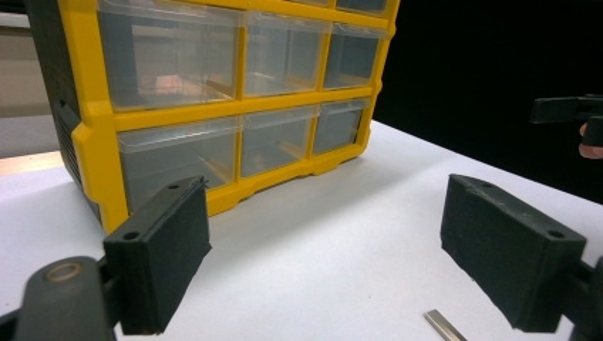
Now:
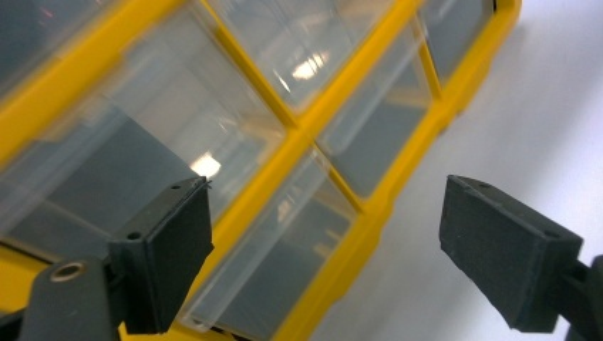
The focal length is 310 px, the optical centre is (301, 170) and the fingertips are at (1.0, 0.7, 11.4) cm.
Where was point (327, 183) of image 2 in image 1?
[232, 138]
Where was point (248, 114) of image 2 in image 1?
[212, 82]
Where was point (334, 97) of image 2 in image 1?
[265, 103]
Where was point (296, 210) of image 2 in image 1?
[211, 135]
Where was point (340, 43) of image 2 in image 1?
[278, 89]
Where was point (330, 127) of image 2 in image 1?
[255, 113]
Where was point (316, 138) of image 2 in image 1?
[245, 112]
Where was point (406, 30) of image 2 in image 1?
[312, 105]
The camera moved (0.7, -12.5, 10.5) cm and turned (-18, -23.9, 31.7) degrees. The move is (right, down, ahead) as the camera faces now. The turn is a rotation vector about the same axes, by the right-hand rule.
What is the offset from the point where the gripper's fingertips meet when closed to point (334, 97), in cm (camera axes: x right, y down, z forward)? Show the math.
In image 1: (265, 103)
Lens distortion: small
With the camera's turn undone = (265, 103) rotated by (18, 23.9, -31.7) degrees = (330, -11)
Parallax in y = -11 - 97 = -108 px
Pixels from centre = -11 - 170 = -181 px
Depth = (focal length * move down - pixels from centre * move ahead) / parallax = (310 * (-12.5) - (-181) * 10.5) / (-108) = (-3875 - (-1900.5)) / (-108) = -1974.5 / (-108) = 18.3 cm
Right of the camera = (x - centre x) * depth / focal length = (334 - 301) * 18.3 / 310 = 1.9 cm
Down from the camera = (y - centre y) * depth / focal length = (97 - 170) * 18.3 / 310 = -4.3 cm
Offset = (right, down, depth) - fingertips = (1.9, -4.3, 18.3) - (1.0, 0.7, 11.4) = (0.9, -5.0, 6.9) cm
Would closing now pinch that exact spot? no
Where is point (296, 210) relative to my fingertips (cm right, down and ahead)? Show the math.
In image 1: (211, 135)
Lens distortion: small
With the camera's turn undone = (211, 135) rotated by (18, 23.9, -31.7) degrees = (303, 57)
Parallax in y = 57 - 210 = -153 px
Pixels from centre = 57 - 170 = -113 px
Depth = (focal length * move down - pixels from centre * move ahead) / parallax = (310 * (-12.5) - (-113) * 10.5) / (-153) = (-3875 - (-1186.5)) / (-153) = -2688.5 / (-153) = 17.6 cm
Right of the camera = (x - centre x) * depth / focal length = (296 - 301) * 17.6 / 310 = -0.3 cm
Down from the camera = (y - centre y) * depth / focal length = (210 - 170) * 17.6 / 310 = 2.3 cm
Offset = (right, down, depth) - fingertips = (-0.3, 2.3, 17.6) - (1.0, 0.7, 11.4) = (-1.3, 1.6, 6.2) cm
Would closing now pinch that exact spot? no
